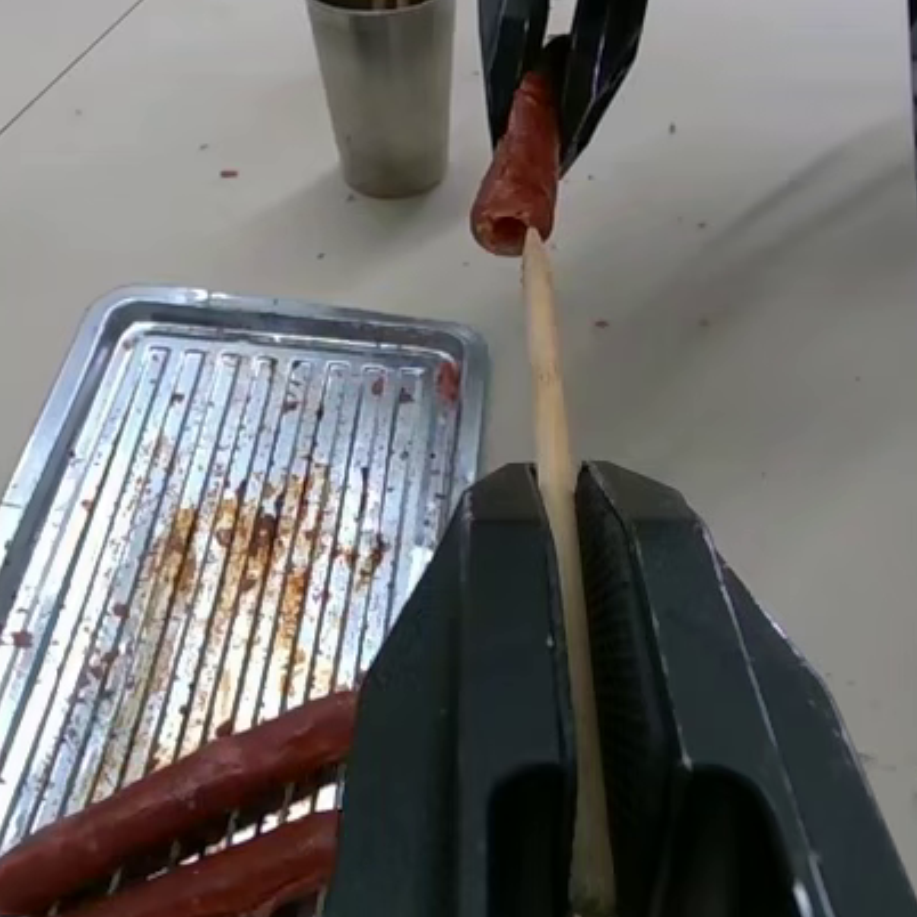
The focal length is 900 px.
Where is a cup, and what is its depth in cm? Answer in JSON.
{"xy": [377, 60], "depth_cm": 33.0}
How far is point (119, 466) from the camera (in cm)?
28.5
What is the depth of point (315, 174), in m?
0.39
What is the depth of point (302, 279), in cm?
34.9
